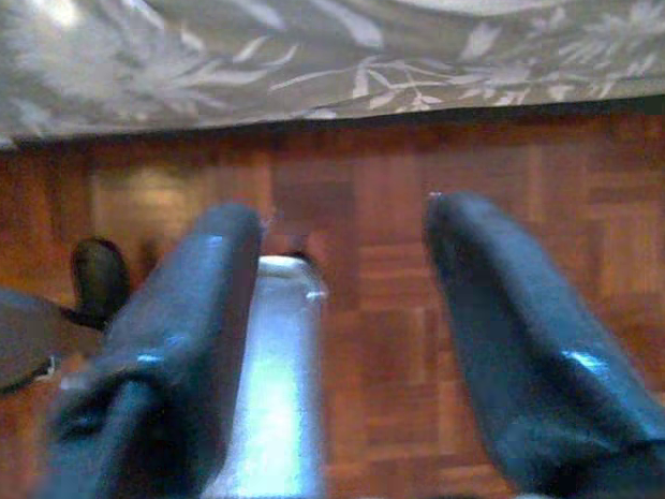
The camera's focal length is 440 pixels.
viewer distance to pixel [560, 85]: 22.4 inches
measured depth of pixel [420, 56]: 17.6 inches
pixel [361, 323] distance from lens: 29.1 inches
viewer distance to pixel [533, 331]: 2.3 inches
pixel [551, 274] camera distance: 2.6 inches
